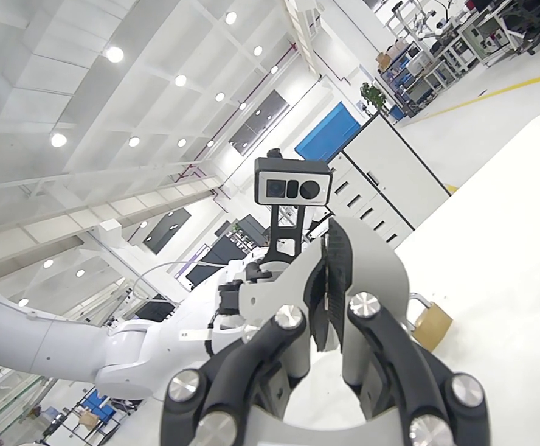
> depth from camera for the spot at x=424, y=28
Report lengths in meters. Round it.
4.8m
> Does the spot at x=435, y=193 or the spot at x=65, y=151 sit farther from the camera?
The spot at x=65, y=151
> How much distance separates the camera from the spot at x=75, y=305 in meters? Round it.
5.2m
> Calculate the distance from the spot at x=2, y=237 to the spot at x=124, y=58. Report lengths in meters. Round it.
2.6m
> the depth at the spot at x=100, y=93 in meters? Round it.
3.6m
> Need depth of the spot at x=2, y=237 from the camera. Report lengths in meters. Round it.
3.7m
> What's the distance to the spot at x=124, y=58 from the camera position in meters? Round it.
3.5m
